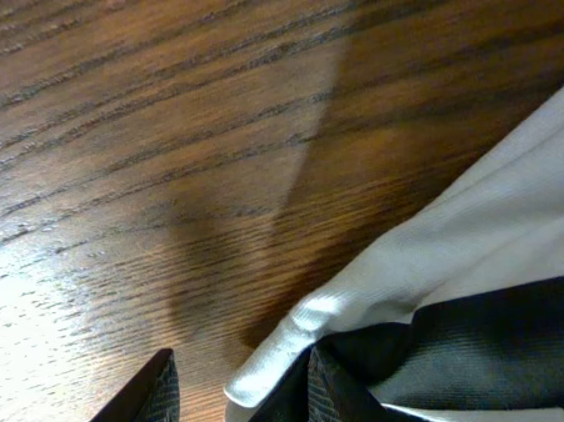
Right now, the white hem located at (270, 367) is 7 mm from the gripper tips.
